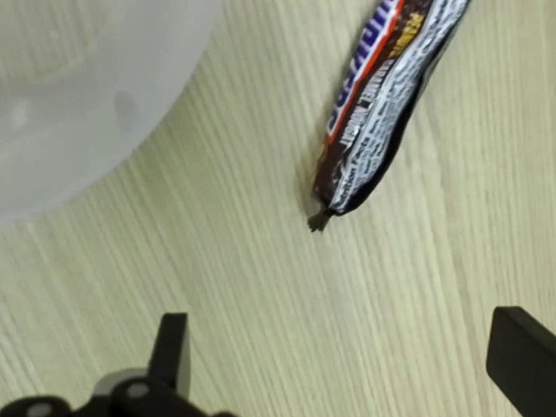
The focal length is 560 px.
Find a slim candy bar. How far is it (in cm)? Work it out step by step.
Location: (376, 100)
Edges: (342, 84), (410, 117)
Apparent span = sqrt((410 - 342)**2 + (117 - 84)**2) = 76 px
Actual span ~ 3.2 cm
Depth = focal length * actual span / apparent span = 560 * 3.2 / 76 = 23.6 cm
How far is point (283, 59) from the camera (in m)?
0.25
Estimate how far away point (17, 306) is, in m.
0.28
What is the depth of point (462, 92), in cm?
25.5
